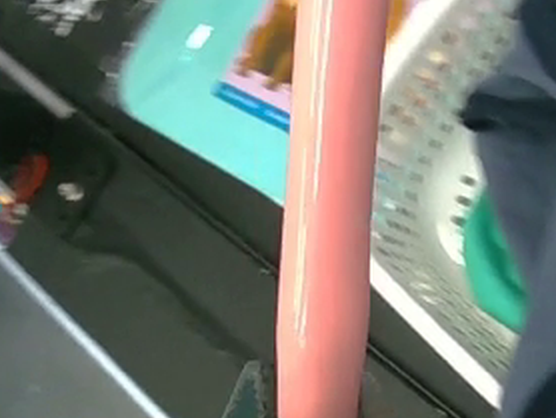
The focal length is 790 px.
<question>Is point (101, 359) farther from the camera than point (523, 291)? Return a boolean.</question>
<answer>True</answer>
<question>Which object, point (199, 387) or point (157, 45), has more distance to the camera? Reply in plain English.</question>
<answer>It's point (157, 45).</answer>
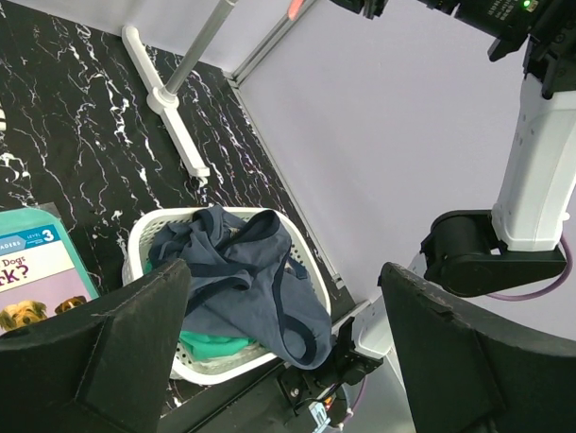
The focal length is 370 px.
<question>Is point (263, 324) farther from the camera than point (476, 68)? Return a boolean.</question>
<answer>False</answer>
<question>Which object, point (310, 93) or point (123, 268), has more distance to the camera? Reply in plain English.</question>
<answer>It's point (310, 93).</answer>
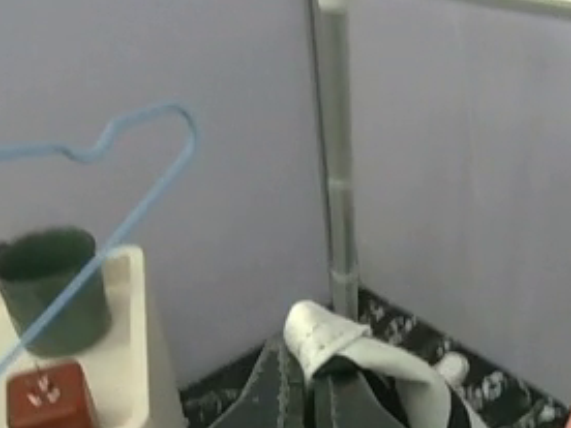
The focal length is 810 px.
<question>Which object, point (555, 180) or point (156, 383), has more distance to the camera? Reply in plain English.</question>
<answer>It's point (555, 180).</answer>
